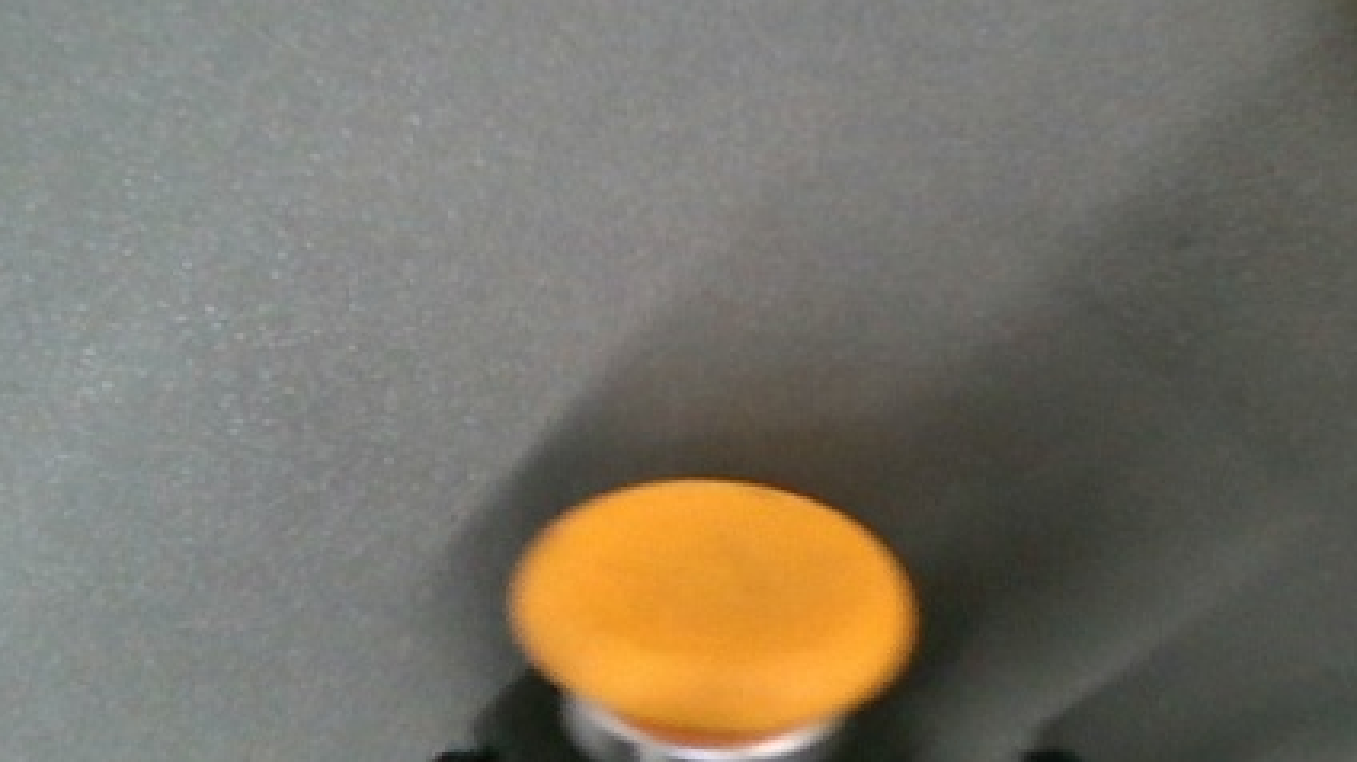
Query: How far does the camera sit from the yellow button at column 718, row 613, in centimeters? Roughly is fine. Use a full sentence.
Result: The camera is separated from the yellow button at column 718, row 613 by 12 cm.
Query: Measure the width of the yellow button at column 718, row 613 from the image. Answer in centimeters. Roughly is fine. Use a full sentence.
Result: The width of the yellow button at column 718, row 613 is 4 cm.
